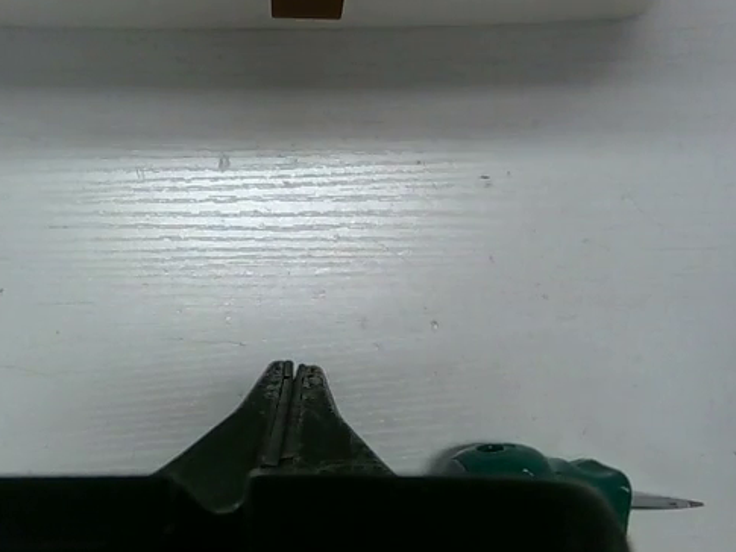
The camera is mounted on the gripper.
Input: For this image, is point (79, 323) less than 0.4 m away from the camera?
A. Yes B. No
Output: A.
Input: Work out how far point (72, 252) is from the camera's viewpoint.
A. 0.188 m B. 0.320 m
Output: A.
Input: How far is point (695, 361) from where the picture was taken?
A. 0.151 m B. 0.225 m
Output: B.
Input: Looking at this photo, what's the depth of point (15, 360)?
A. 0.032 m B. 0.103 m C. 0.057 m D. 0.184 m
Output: D.
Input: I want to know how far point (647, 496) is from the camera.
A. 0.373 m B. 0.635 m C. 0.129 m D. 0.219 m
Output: D.
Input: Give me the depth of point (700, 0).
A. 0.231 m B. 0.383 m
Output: A.
